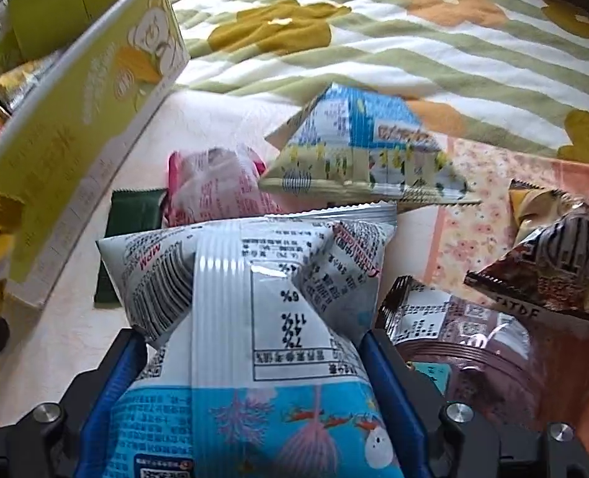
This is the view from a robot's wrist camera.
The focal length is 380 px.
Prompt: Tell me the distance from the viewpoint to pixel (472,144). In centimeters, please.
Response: 30.8 centimeters

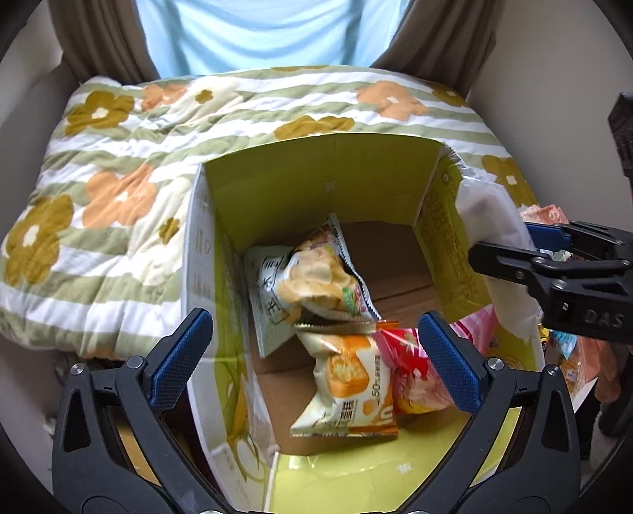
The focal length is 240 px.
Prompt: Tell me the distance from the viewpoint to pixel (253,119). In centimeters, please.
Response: 68.6 centimeters

